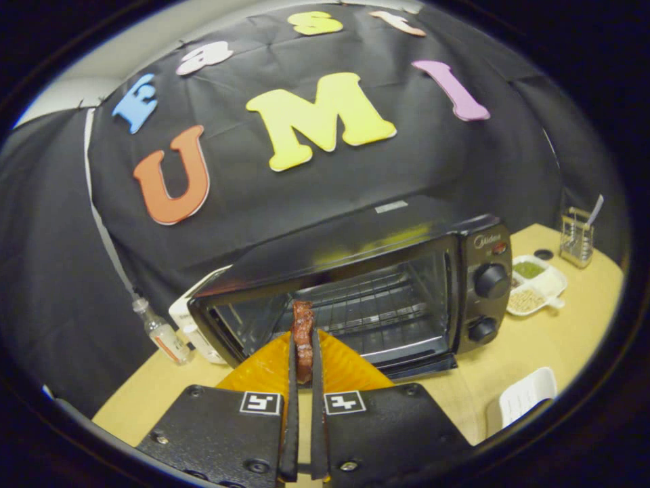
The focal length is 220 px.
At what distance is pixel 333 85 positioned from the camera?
17.61 inches

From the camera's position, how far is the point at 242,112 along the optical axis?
471 mm

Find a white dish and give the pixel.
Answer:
[527,395]

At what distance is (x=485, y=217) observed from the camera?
0.16m

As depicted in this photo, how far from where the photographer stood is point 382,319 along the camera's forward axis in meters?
0.29

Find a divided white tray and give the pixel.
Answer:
[533,283]

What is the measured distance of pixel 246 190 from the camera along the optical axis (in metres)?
0.52

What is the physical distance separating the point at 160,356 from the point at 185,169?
23.27 inches

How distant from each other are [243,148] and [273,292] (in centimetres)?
49.1

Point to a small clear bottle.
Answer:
(162,334)

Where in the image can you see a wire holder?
(576, 237)

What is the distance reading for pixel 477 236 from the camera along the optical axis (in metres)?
0.14

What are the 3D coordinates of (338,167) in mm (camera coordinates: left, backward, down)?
(-36, -498, -213)

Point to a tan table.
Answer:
(550, 332)

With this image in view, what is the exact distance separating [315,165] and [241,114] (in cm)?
28.8

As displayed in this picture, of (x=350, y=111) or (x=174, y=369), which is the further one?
(x=350, y=111)

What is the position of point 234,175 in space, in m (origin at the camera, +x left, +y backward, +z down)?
(0.231, -0.507, -0.205)

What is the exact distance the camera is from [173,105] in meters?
0.44

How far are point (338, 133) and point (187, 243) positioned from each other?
53.9cm

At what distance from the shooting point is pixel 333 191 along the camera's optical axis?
511mm

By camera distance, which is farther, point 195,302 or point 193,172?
point 193,172

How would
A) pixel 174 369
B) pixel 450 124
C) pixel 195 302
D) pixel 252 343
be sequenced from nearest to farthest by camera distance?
pixel 195 302 < pixel 252 343 < pixel 174 369 < pixel 450 124
